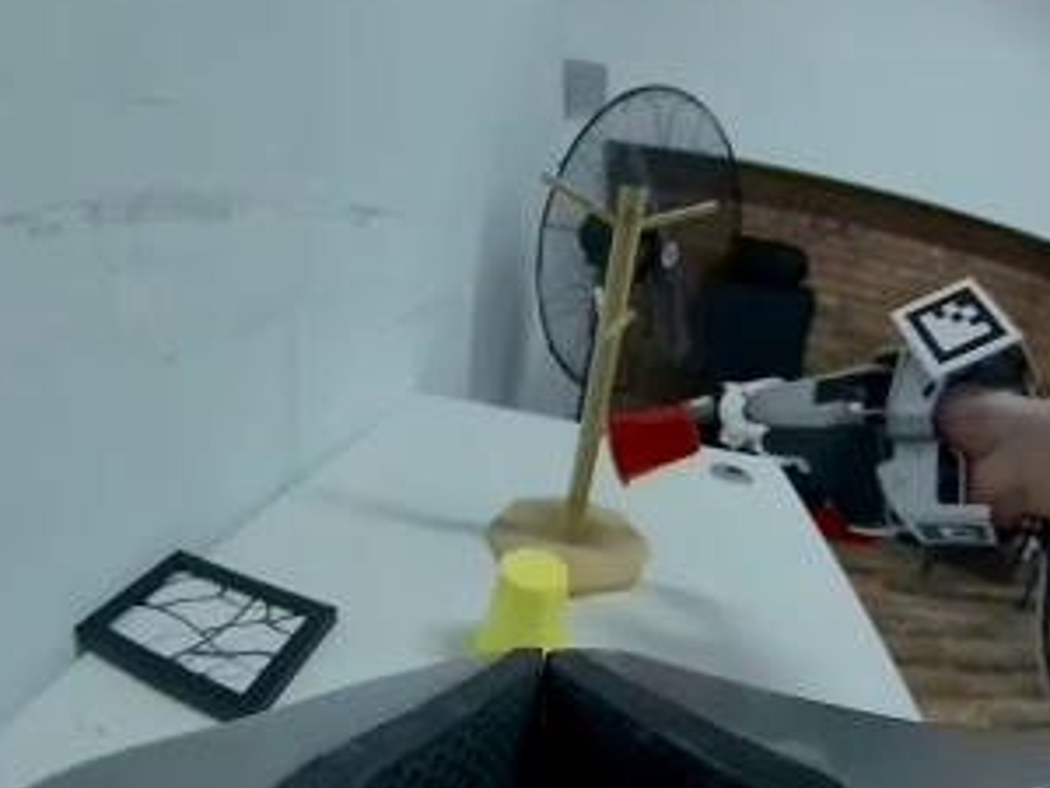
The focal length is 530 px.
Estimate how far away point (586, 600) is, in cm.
44.5
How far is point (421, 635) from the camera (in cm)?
37.6
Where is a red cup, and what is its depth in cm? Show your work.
Position in the image: (656, 439)
Opposite edges: (609, 452), (693, 418)
Span in the image = √((693 − 609)² + (452 − 418)²) = 91 px
Actual span ≈ 8.4 cm
Depth = focal length × actual span / span in the image = 530 × 8.4 / 91 = 48.9 cm
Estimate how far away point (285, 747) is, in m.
0.063
